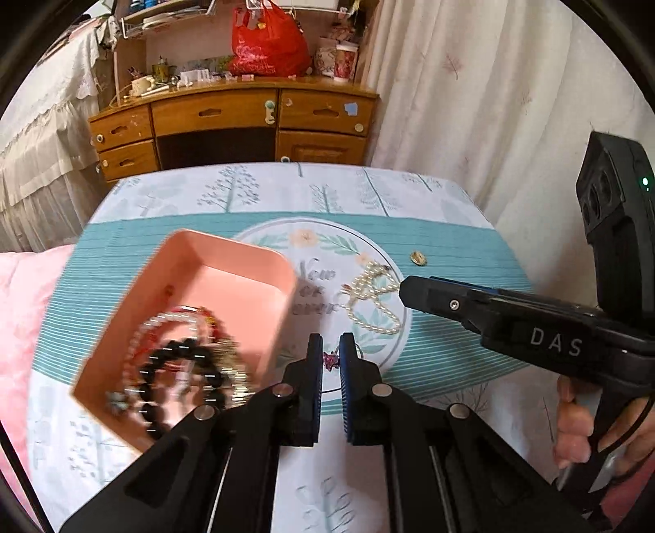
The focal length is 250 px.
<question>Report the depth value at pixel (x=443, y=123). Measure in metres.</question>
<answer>0.475 metres</answer>
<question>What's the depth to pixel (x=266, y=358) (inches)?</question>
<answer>5.6 inches</answer>
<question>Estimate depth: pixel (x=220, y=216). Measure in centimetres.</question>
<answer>28.2 centimetres</answer>
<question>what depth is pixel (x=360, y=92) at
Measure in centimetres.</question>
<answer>69.3 centimetres</answer>
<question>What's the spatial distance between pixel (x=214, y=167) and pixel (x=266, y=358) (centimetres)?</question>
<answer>34.9 centimetres</answer>
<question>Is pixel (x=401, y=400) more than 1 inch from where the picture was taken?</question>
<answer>yep</answer>
